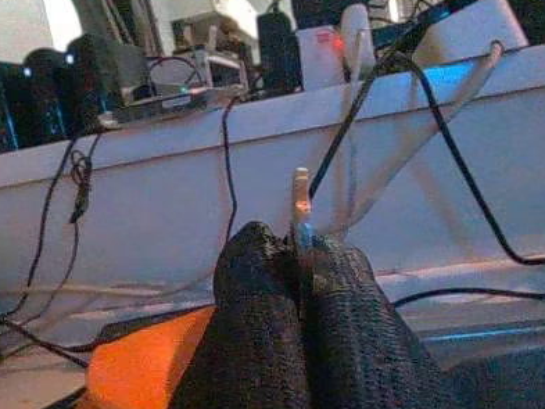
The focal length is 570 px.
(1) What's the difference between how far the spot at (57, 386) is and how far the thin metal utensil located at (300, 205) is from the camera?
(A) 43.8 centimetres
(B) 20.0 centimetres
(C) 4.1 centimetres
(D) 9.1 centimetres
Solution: A
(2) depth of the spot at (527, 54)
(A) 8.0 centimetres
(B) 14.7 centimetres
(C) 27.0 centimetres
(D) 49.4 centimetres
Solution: D
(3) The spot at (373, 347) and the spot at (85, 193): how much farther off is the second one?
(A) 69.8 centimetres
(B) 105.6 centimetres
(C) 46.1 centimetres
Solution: C
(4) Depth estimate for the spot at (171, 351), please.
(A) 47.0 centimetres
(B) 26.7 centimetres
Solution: A
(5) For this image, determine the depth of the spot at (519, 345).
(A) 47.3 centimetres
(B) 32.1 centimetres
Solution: A
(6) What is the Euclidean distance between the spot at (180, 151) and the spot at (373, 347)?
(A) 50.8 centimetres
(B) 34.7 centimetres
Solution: A
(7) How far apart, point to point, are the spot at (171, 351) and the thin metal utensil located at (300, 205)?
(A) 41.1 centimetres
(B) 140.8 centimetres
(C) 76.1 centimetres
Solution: A
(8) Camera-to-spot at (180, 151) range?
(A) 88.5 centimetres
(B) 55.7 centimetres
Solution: B
